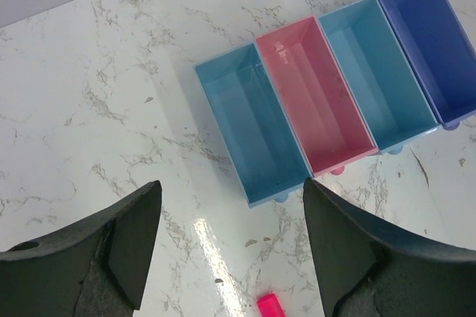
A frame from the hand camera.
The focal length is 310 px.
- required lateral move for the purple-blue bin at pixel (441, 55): Right
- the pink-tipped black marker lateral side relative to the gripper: Right
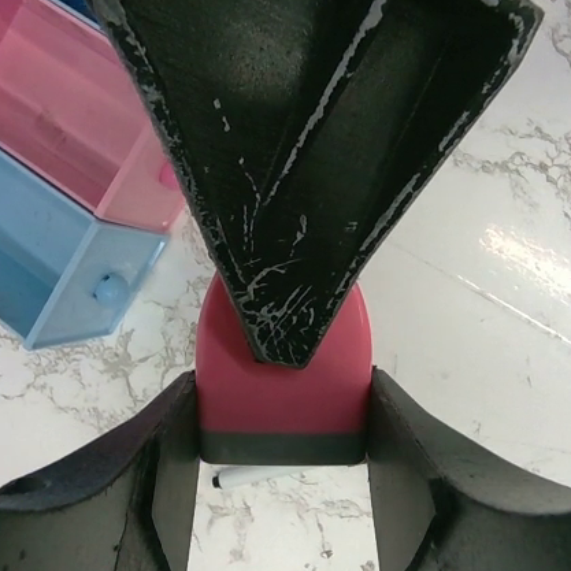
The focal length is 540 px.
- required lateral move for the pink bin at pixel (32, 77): Left
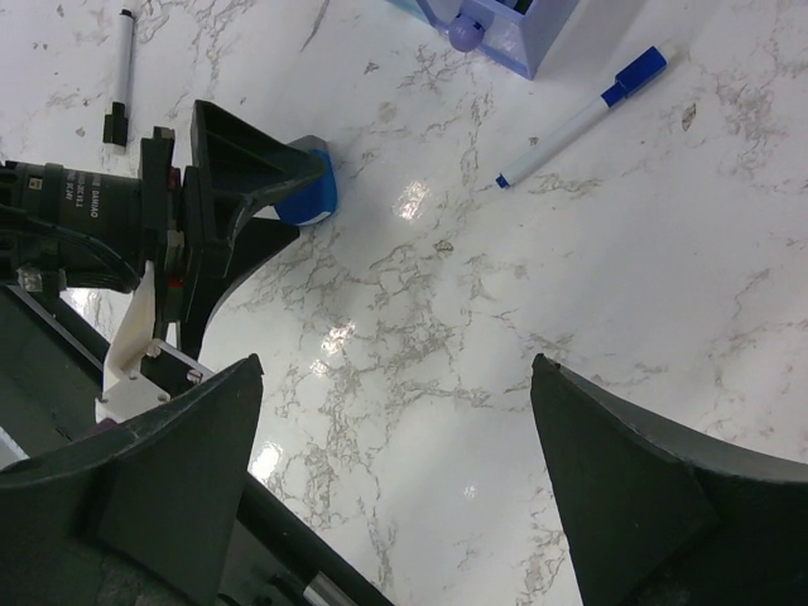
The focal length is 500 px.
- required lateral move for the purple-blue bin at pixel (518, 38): Right
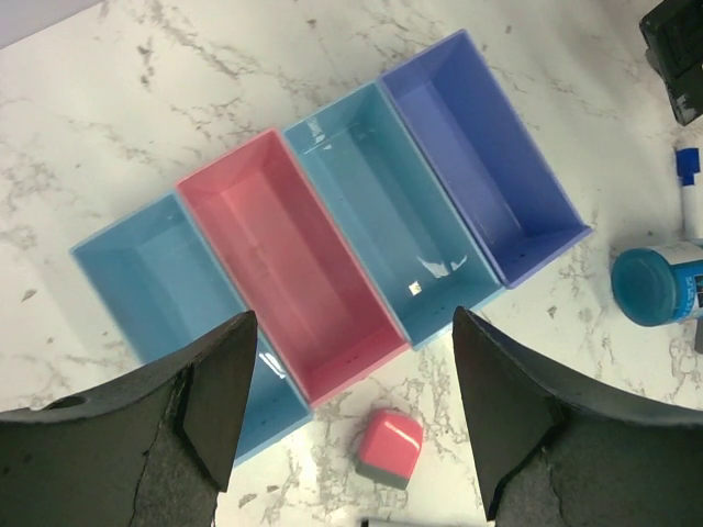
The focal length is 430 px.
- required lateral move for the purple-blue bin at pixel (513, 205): Right
